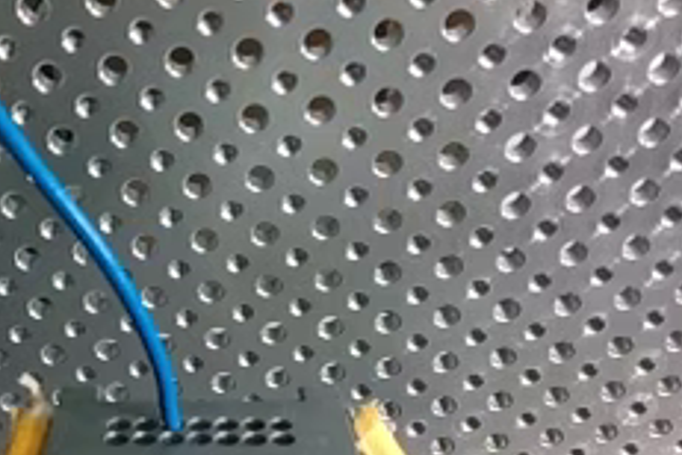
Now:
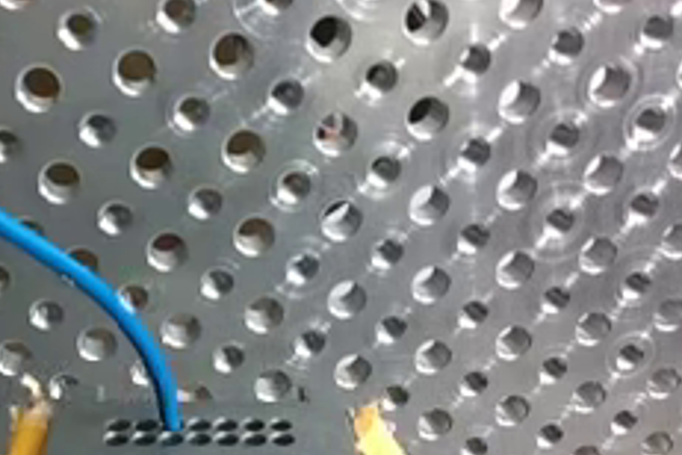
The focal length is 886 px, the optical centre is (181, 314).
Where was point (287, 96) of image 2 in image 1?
out of view
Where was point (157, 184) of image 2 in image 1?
[457, 39]
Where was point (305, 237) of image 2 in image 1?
[562, 87]
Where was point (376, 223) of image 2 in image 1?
[620, 79]
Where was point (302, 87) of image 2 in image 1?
out of view
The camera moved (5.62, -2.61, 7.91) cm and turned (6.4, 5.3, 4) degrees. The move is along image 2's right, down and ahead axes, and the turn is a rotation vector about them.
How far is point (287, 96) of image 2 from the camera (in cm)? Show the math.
Same point in image 1: out of view, so can't triangulate
Estimated depth ≈ 19.0 cm
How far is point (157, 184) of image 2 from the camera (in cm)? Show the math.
Same point in image 1: (457, 39)
Lens distortion: small
Without the rotation = (457, 39) rotated by (-6.4, -5.3, -4) degrees = (348, 135)
Shift in x = 348 − 157 = 191 px
Pixels from centre = 348 − 181 = 167 px
Depth = (focal length × move right − pixels from centre × move ahead) / shift = (886 × 5.62 − 167 × 7.91) / 191 = (4979.32 − 1320.97) / 191 = 3658.35 / 191 = 19.2 cm
